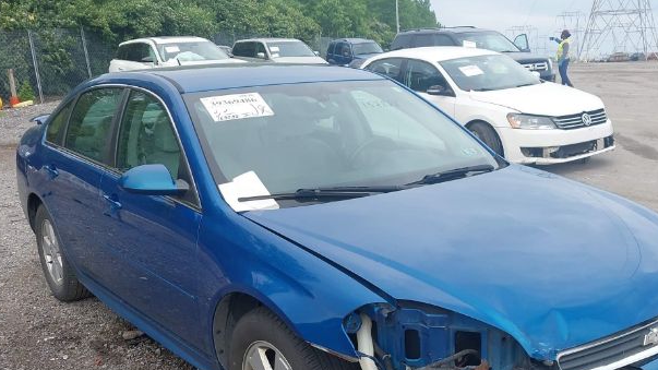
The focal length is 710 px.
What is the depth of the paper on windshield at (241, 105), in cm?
364.3
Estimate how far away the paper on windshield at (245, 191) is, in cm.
325.4
